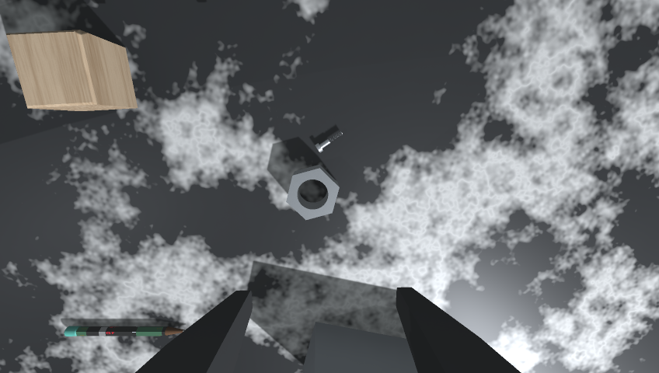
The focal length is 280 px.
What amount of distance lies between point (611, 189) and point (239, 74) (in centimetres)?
34.4

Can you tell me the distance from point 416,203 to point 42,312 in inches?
14.18

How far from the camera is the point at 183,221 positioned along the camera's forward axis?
24.3 cm

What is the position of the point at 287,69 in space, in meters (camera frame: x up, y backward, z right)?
(0.093, -0.219, -0.034)

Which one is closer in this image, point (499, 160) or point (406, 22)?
point (406, 22)

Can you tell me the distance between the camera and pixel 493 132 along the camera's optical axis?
23.7 cm

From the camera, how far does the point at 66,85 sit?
175 mm

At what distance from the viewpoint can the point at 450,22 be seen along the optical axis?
21.6 centimetres

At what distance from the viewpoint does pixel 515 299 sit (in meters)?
0.274

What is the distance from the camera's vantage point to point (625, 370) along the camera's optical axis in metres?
0.299

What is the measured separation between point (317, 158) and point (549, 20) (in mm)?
214

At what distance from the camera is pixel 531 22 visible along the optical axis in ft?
0.718

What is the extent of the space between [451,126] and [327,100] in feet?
0.350

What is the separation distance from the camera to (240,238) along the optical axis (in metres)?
0.249

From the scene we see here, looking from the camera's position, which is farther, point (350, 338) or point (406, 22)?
point (350, 338)

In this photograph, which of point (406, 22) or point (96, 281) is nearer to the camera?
point (406, 22)

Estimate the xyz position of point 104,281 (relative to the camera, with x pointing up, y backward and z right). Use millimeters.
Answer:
(-87, -253, -206)
